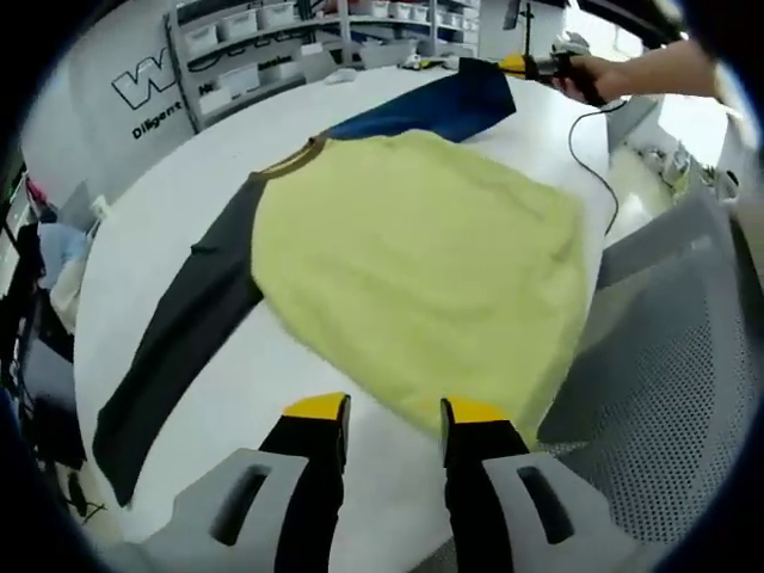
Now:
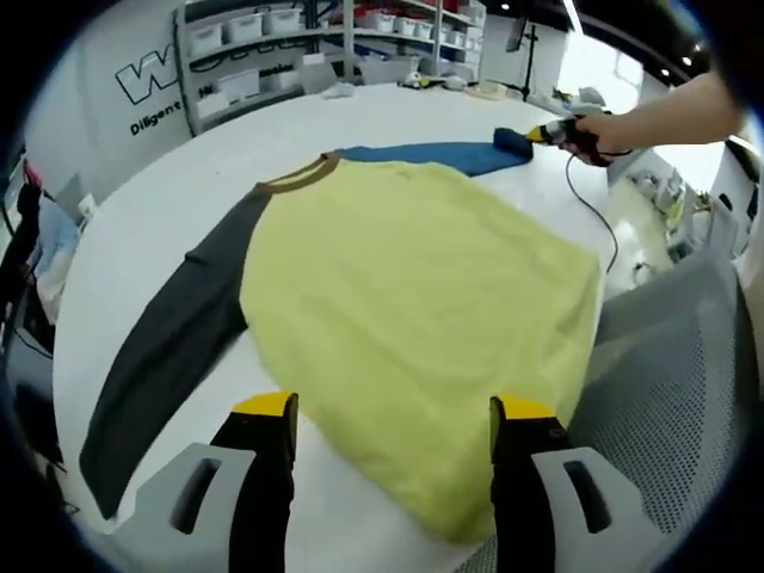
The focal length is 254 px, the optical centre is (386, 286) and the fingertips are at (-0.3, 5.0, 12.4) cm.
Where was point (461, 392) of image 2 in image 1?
[471, 319]
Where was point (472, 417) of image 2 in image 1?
[485, 341]
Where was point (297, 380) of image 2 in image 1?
[319, 335]
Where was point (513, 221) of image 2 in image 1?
[496, 172]
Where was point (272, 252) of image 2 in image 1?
[280, 228]
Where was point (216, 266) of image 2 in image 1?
[224, 251]
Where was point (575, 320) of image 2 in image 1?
[568, 249]
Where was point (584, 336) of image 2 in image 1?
[577, 260]
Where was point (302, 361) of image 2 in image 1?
[322, 317]
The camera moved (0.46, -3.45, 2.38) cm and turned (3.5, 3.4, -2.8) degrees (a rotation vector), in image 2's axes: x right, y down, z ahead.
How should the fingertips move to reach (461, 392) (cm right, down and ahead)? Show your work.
Match in image 1: (471, 319)
Lens distortion: too large to triangulate
Depth ≈ 15.5 cm
Right of the camera ≈ 5.0 cm
Down from the camera ≈ 7.1 cm
From the fingertips = (right, down, depth) − fingertips = (5.0, 7.1, 15.5) − (-0.3, 5.0, 12.4) = (5.3, 2.1, 3.1) cm
Between the fingers? no
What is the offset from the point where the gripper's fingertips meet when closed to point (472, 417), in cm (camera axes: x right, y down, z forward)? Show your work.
Match in image 1: (485, 341)
Lens distortion: too large to triangulate
Depth ≈ 14.4 cm
Right of the camera ≈ 5.6 cm
Down from the camera ≈ 8.6 cm
From the fingertips = (right, down, depth) − fingertips = (5.6, 8.6, 14.4) − (-0.3, 5.0, 12.4) = (5.9, 3.6, 2.0) cm
Between the fingers? no
